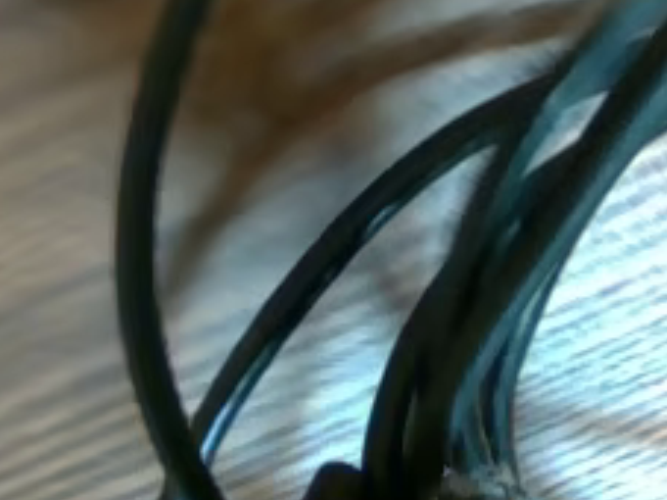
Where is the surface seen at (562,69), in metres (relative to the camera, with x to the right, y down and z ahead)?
(0.030, -0.024, 0.121)

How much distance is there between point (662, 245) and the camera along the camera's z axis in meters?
0.134

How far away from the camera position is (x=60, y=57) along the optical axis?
11.7 centimetres

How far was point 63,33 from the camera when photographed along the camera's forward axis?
4.54 inches

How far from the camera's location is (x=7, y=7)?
11.4cm

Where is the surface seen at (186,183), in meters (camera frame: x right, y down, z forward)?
(-0.019, -0.009, 0.125)

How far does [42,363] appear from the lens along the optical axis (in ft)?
0.444

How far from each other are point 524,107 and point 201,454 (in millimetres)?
66

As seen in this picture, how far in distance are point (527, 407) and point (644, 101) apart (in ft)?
0.169

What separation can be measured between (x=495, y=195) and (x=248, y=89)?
0.035 m

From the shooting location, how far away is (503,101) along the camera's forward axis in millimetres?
122

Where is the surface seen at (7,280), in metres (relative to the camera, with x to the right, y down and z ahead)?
(-0.042, 0.004, 0.129)

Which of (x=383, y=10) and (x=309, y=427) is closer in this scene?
(x=383, y=10)

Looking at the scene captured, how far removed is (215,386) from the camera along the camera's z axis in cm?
13.7

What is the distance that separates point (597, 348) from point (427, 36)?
0.179 ft

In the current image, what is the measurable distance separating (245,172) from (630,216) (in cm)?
5.4

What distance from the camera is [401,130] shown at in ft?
0.405

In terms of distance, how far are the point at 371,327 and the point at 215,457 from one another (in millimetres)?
31

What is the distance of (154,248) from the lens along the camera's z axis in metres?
0.129
